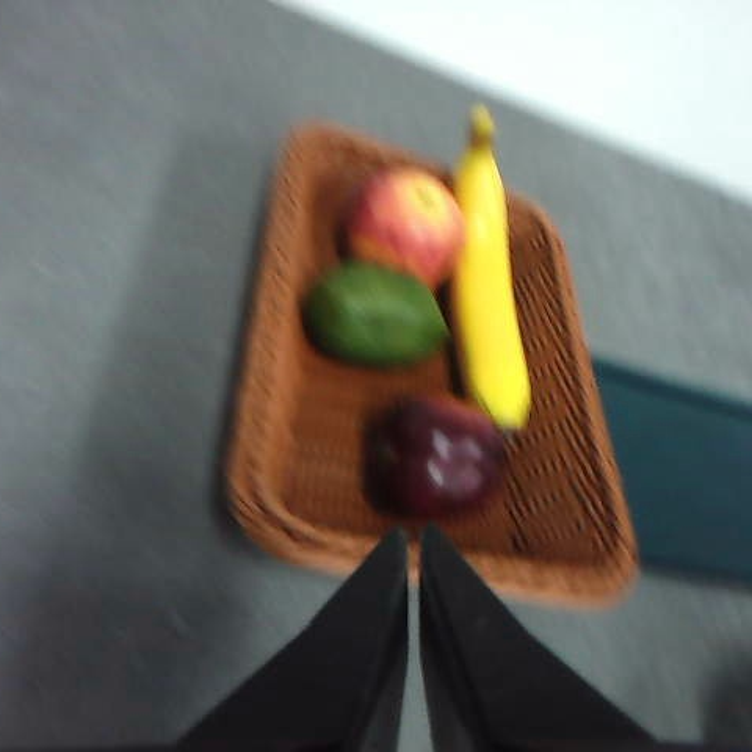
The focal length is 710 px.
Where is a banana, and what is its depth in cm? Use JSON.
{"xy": [491, 351], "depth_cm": 40.3}
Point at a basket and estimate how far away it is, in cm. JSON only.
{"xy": [553, 541], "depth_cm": 36.6}
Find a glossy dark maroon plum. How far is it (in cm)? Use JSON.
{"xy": [436, 447], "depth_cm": 32.5}
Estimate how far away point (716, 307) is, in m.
0.651
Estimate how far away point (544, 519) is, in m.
0.376
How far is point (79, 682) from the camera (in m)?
0.268
